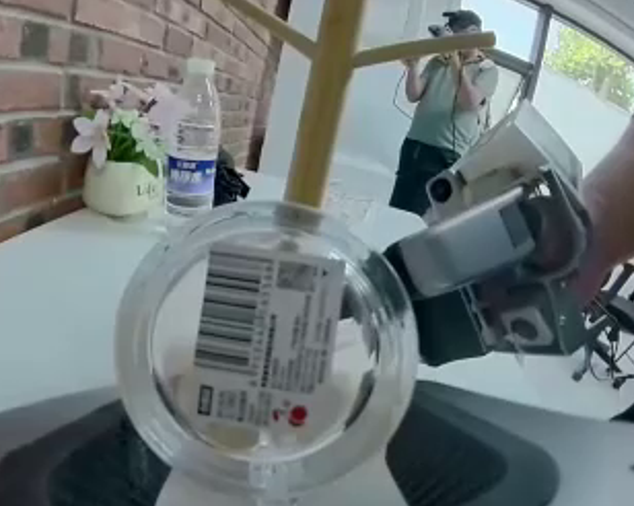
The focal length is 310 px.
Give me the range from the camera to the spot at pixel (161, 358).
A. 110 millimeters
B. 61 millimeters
B. 61 millimeters

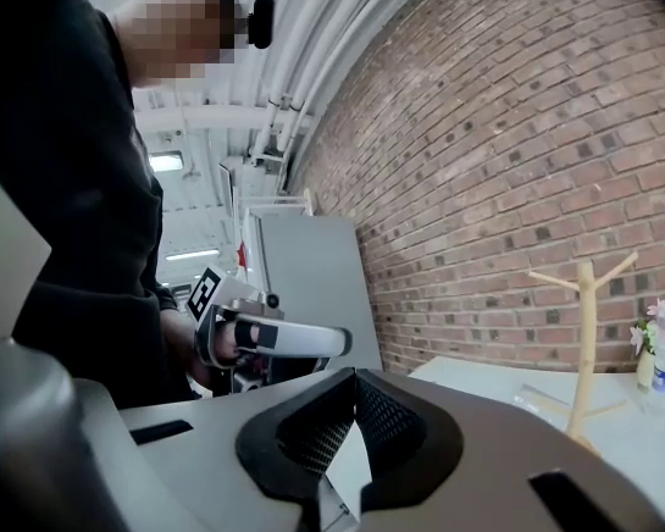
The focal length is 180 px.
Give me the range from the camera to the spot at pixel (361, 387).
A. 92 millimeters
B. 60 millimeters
A. 92 millimeters

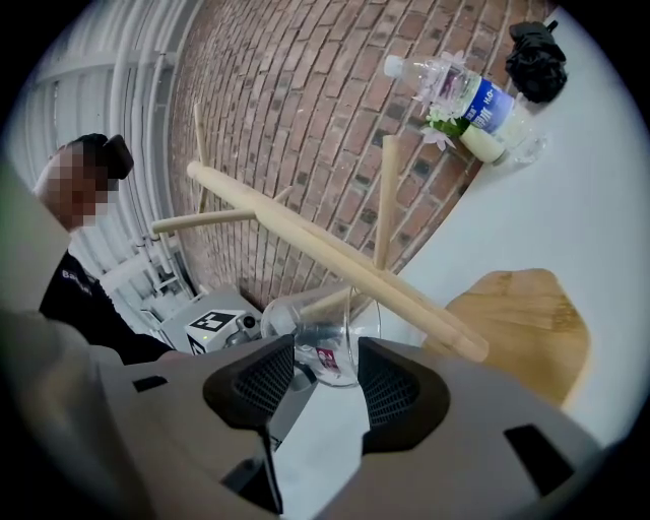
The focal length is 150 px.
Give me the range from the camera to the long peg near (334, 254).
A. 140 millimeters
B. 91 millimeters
B. 91 millimeters

